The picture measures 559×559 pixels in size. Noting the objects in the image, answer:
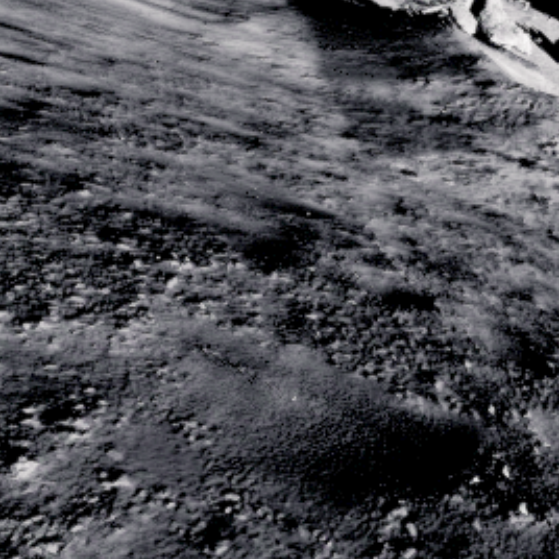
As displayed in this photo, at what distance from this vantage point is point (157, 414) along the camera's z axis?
2.71m

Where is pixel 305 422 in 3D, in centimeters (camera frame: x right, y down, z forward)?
(13, 58, 302)

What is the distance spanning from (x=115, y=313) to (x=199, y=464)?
3.47 ft

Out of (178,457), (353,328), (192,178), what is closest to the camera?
(178,457)

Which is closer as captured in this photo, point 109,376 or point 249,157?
point 109,376

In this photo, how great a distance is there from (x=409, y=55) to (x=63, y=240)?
19678mm

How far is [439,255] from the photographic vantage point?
7.49 meters

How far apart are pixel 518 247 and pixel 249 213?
532 cm

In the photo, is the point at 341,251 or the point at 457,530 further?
the point at 341,251

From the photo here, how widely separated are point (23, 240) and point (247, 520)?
2075 millimetres

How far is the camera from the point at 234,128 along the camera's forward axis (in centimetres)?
945

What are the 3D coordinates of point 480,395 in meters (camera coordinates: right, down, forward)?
(1.20, 0.66, 4.00)

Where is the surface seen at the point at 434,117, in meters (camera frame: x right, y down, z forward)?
(4.07, -4.23, 16.65)

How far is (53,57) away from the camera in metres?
9.07

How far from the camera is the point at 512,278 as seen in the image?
7.79 meters

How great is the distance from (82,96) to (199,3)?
51.2ft

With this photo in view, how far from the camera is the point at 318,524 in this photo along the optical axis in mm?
2432

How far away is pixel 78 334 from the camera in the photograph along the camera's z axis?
304 centimetres

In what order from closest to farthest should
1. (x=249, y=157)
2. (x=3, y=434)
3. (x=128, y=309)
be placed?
(x=3, y=434)
(x=128, y=309)
(x=249, y=157)

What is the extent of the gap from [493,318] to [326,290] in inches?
71.6

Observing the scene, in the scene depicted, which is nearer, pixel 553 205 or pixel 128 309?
pixel 128 309

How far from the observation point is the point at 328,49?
20.8 m

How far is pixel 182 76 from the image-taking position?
1146 cm
